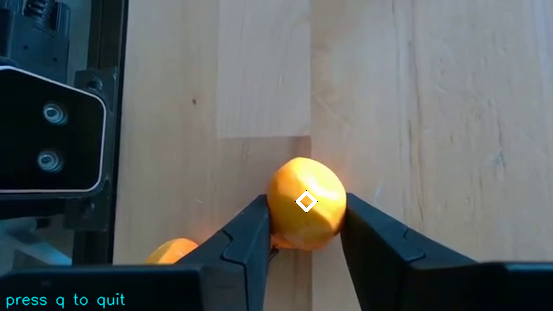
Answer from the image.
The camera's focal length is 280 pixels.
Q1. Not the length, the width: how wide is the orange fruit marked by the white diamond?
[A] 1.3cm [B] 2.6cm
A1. B

